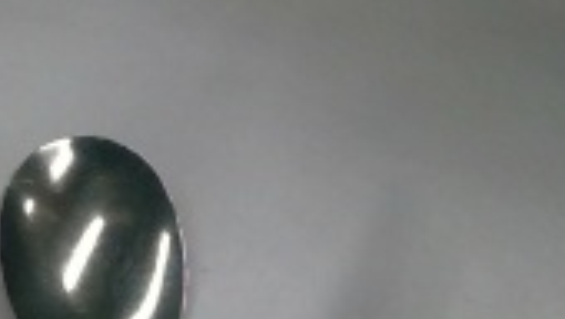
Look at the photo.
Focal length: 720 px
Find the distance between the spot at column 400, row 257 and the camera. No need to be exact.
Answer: 16 cm or so.
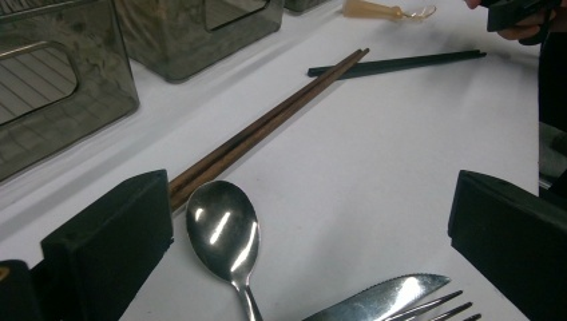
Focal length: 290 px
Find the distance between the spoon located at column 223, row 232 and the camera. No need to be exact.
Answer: 14 cm or so.
